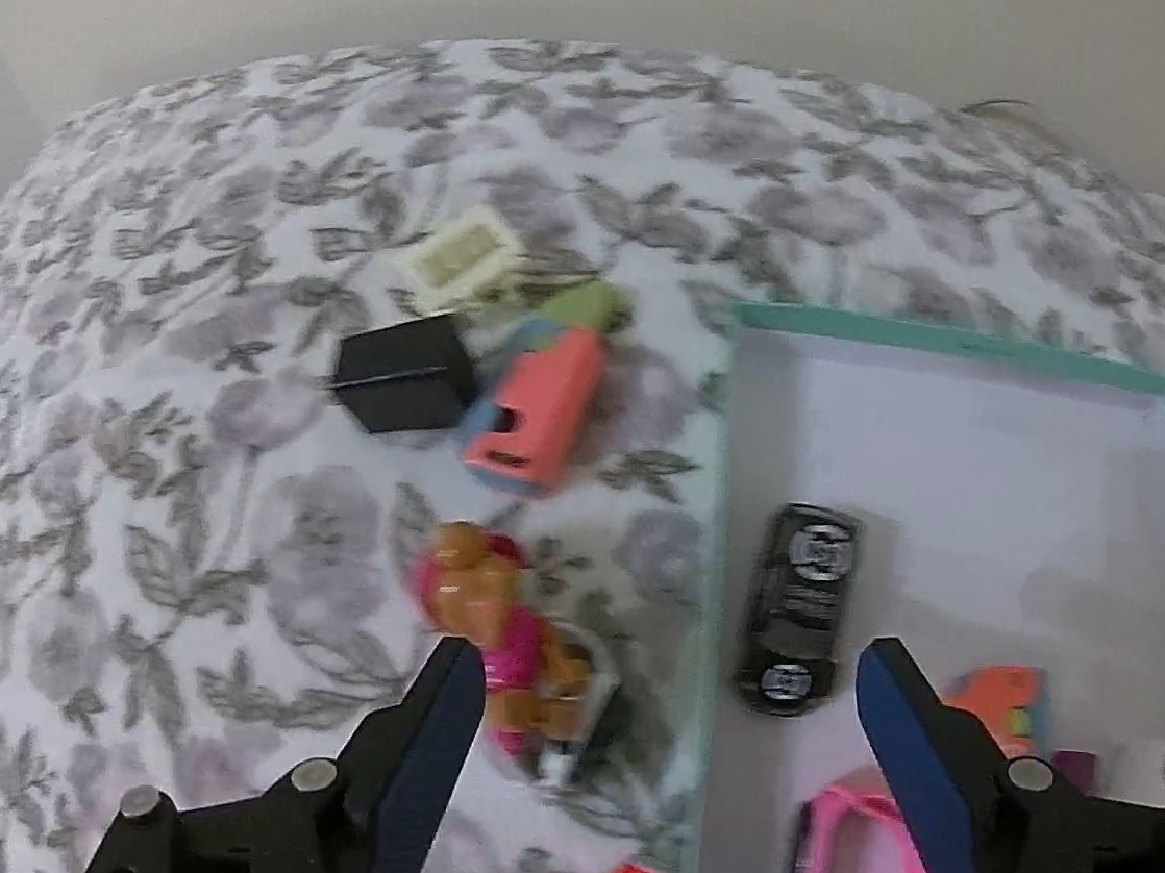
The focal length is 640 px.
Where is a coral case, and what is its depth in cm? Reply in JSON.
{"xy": [537, 414], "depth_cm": 23.6}
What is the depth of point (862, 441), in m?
0.254
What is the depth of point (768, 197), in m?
0.313
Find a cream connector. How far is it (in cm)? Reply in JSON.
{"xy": [463, 262], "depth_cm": 26.1}
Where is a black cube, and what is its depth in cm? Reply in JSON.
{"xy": [405, 384], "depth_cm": 22.2}
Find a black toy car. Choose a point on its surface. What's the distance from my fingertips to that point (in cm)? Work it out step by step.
Where the fingertips would meet: at (665, 649), depth: about 13.1 cm
Black toy car: at (800, 599), depth: about 19.9 cm
Ahead = object depth - fingertip depth = 19.9 - 13.1 = 6.8 cm
Right of the fingertips: about 4.3 cm
Down from the fingertips: about 0.3 cm
Total distance = sqrt(ahead^2 + right^2 + down^2) = sqrt(6.8^2 + 4.3^2 + 0.3^2) = 8.1 cm
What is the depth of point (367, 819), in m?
0.065
